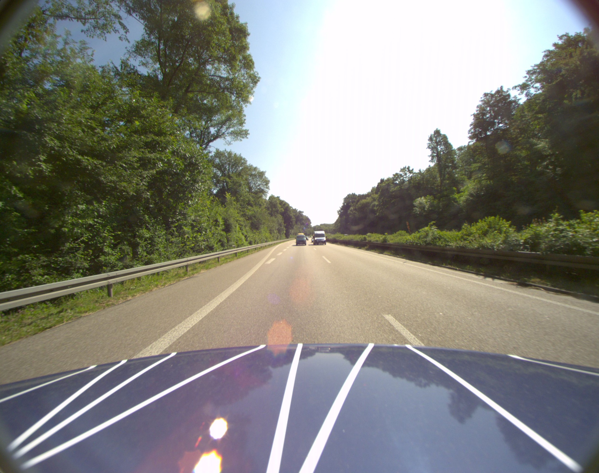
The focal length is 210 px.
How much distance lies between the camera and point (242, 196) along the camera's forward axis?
39.0 m

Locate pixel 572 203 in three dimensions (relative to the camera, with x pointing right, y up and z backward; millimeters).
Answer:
(23870, 3072, -18508)

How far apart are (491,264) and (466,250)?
907 mm

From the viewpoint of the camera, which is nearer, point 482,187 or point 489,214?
point 489,214

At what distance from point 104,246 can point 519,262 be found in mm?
13804

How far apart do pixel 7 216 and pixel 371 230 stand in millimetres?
71666

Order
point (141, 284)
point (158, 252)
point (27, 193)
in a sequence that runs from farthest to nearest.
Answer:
point (158, 252) > point (141, 284) > point (27, 193)

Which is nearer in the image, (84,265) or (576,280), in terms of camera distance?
(576,280)

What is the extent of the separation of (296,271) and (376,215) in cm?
5684

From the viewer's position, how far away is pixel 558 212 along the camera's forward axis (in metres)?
19.2

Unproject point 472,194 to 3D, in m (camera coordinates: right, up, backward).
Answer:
(24.22, 6.29, -29.65)

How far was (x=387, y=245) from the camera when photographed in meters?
16.6

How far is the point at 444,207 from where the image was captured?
1504 inches

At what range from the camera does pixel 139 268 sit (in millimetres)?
8717

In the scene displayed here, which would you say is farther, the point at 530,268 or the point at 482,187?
the point at 482,187

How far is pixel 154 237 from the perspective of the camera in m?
9.95

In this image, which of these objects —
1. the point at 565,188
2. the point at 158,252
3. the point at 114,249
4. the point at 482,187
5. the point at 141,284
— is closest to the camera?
the point at 141,284

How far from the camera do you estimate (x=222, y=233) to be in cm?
1876

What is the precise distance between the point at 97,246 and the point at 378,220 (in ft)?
208

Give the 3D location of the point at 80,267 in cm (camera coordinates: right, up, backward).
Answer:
(-697, -90, -666)

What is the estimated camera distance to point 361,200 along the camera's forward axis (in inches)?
2946

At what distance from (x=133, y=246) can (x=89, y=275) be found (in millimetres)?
1833

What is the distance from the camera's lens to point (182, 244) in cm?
1274
